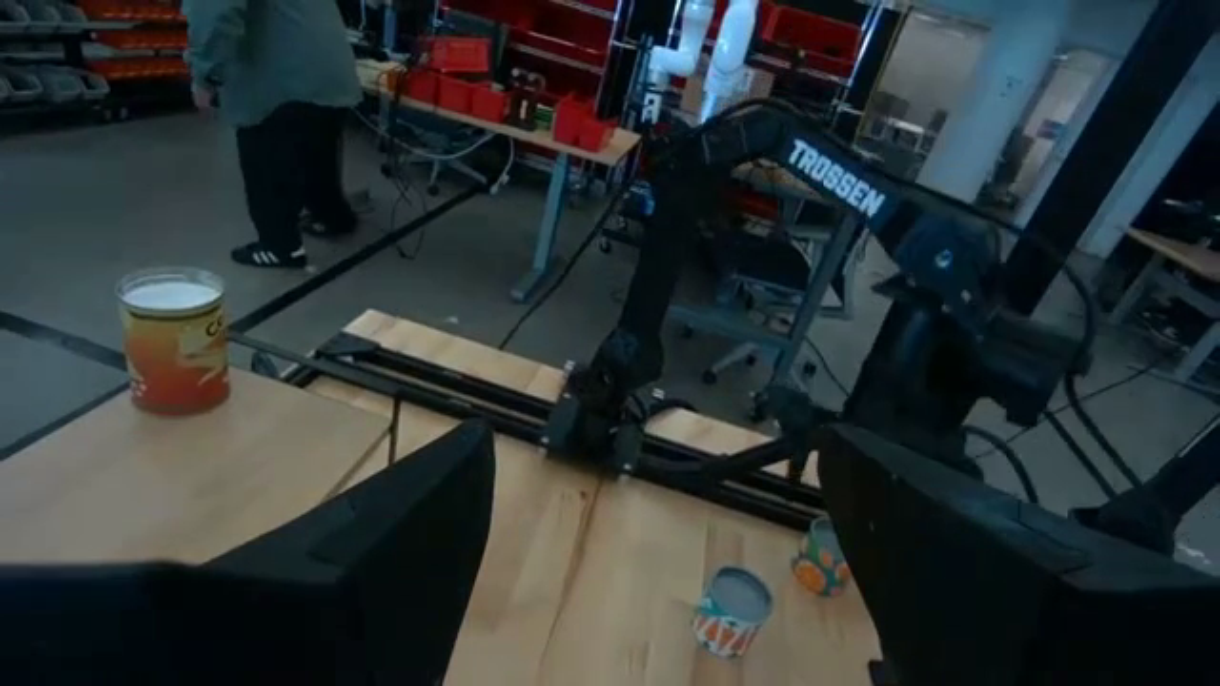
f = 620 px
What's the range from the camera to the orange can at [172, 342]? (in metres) 0.451 m
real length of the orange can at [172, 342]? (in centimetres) 11.5 cm
